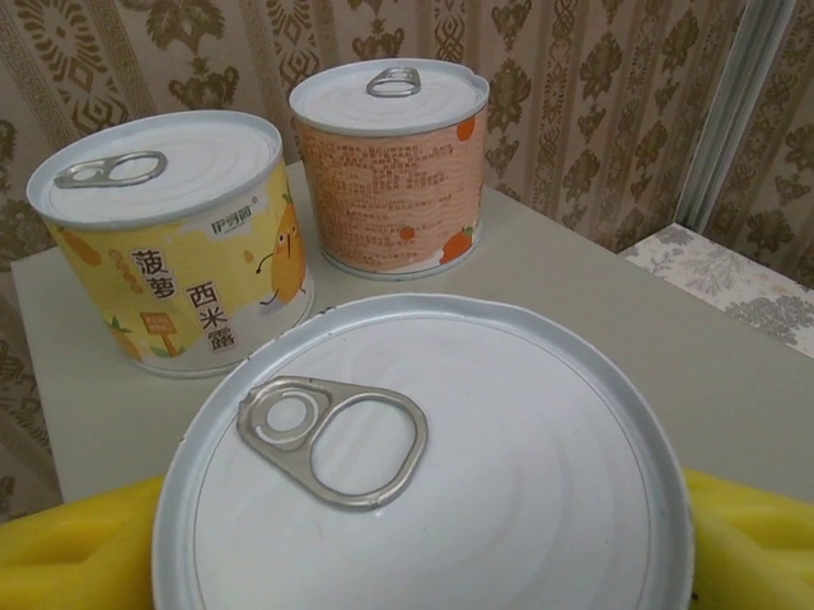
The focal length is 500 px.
**Shifting the yellow-labelled can near (x=179, y=240) which way, left or right in the camera view, would widen the horizontal gap between it and the orange-labelled can near (x=388, y=167)?**
Left.

**After rotating the image 180 degrees, is the yellow-labelled can near (x=179, y=240) on the right or left of the orange-labelled can near (x=388, y=167)?**
Right.

